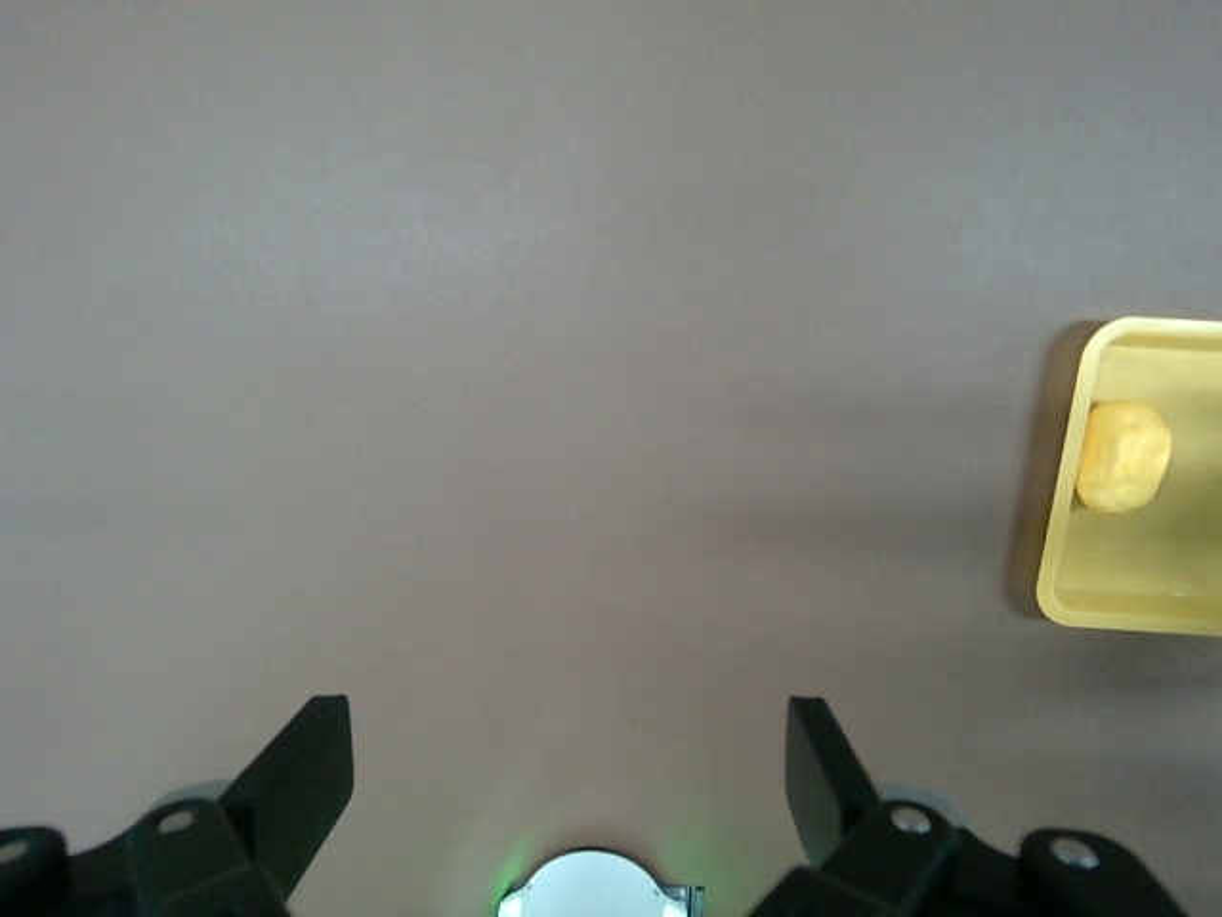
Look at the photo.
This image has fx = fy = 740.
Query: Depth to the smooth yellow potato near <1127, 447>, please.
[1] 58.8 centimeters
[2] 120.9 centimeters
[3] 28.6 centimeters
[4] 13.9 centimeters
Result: [1]
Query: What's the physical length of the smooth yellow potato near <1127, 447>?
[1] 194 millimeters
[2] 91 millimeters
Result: [2]
